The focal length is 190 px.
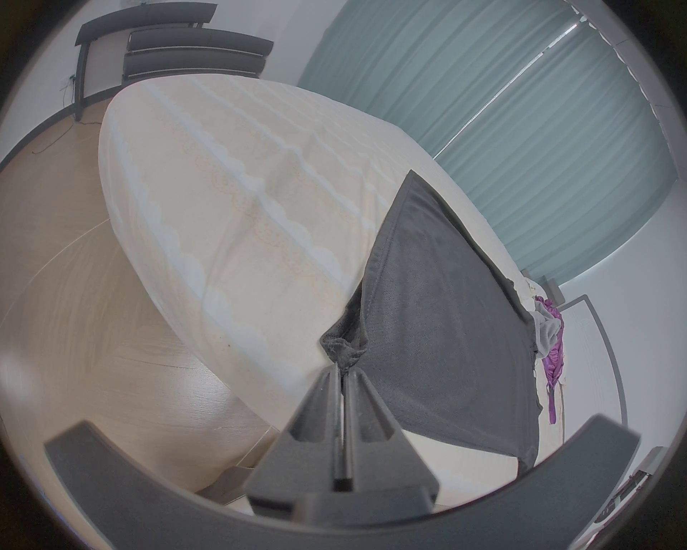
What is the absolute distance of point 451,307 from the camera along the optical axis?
193mm

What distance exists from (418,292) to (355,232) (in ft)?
0.27

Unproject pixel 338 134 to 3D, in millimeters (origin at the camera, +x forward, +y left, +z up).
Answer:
(293, 9, 260)

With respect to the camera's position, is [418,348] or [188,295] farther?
[418,348]

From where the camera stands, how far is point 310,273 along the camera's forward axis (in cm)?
12.4

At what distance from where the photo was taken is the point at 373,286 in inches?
5.61

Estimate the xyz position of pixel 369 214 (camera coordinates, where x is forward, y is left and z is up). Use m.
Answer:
(0.198, -0.029, 0.066)

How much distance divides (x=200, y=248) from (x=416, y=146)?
115.6 cm

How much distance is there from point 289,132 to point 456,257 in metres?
0.32

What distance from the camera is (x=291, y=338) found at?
0.10m

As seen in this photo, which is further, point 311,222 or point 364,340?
point 311,222

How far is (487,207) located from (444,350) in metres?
1.70

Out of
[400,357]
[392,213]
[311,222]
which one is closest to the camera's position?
[400,357]

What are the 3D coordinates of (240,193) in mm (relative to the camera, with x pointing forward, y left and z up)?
(122, 77, 61)

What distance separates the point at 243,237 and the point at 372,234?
0.12 metres

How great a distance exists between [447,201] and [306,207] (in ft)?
1.64

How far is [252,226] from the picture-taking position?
0.12 m

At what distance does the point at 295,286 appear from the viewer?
11.5 centimetres

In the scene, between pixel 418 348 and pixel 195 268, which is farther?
pixel 418 348

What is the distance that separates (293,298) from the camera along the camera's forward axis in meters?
0.11

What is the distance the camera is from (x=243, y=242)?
108mm

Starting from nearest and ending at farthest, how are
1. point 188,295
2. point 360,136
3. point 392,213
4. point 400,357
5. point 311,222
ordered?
point 188,295 → point 400,357 → point 311,222 → point 392,213 → point 360,136

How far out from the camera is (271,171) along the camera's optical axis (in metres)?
0.15
